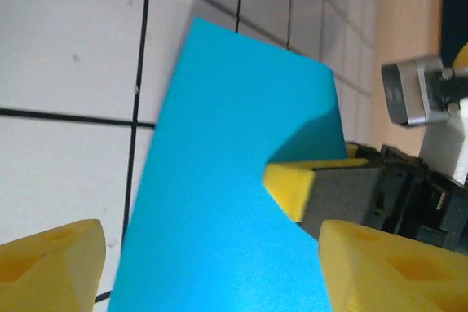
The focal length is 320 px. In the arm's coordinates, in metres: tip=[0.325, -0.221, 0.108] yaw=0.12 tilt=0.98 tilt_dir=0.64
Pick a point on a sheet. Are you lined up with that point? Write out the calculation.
Sheet: at (231, 157)
Going straight down, the gripper lands at: (45, 184)
Error right in the picture ~ 0.102 m
Error up in the picture ~ 0.005 m
Picture right, in the arm's axes = (cos(yaw), sin(yaw)) = (cos(0.12), sin(0.12)) = (0.993, 0.120)
Picture up, in the arm's axes = (-sin(yaw), cos(yaw)) = (-0.120, 0.993)
Move = error right * picture right + error up * picture up = 0.102 * (0.993, 0.120) + 0.005 * (-0.120, 0.993) = (0.101, 0.017) m
Goal = tip + move = (0.325, -0.221) + (0.101, 0.017) = (0.426, -0.204) m
Distance to move = sqrt(0.101**2 + 0.017**2) = 0.102 m
Lined up (within 0.02 m)? 0.102 >= 0.02, so no
